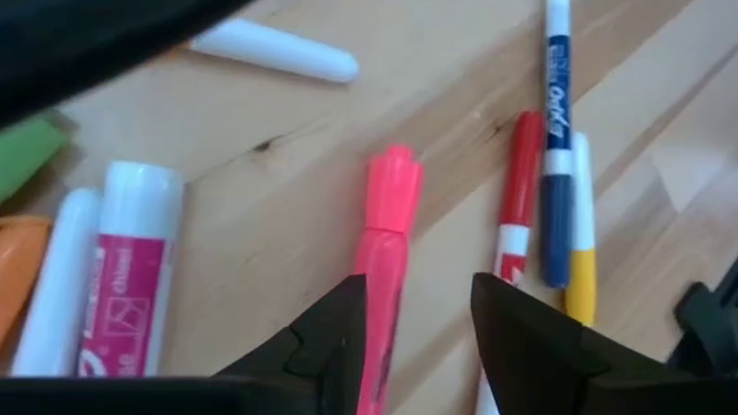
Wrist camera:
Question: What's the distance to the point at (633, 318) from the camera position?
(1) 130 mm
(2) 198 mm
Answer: 2

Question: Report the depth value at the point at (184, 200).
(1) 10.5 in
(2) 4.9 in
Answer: 2

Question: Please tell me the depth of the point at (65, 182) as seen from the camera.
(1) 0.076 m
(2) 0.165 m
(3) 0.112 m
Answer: 3

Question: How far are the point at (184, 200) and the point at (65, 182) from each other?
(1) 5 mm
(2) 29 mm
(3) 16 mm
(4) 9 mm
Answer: 2

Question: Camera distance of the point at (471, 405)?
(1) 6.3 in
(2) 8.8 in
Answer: 1

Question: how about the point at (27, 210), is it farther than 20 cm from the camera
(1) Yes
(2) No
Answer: 2

